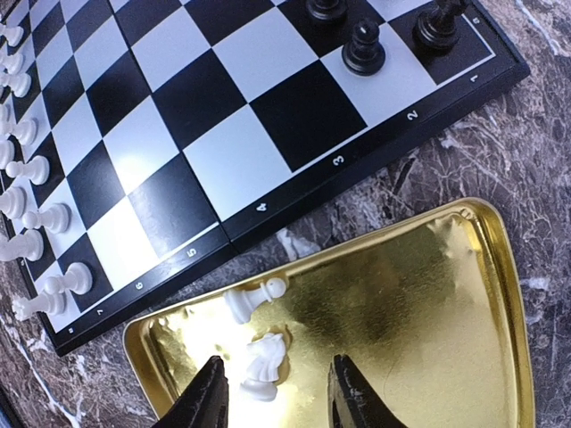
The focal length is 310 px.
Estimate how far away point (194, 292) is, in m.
0.134
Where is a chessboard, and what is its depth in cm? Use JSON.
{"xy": [199, 122], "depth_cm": 11.3}
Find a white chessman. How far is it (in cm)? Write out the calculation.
Pixel: (243, 302)
Edge pixels: (230, 308), (284, 293)
Apparent size = √((284 - 230)² + (308 - 293)²) = 56 px
Physical size ≈ 2.2 cm
Distance from the camera = focal length × physical size / apparent size = 310 × 2.2 / 56 = 12.2 cm
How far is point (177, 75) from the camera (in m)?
0.114
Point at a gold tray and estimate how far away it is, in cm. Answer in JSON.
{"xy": [417, 298], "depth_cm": 11.2}
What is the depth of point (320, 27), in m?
0.102
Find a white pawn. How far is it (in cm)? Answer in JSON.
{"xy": [78, 280], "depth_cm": 12.1}
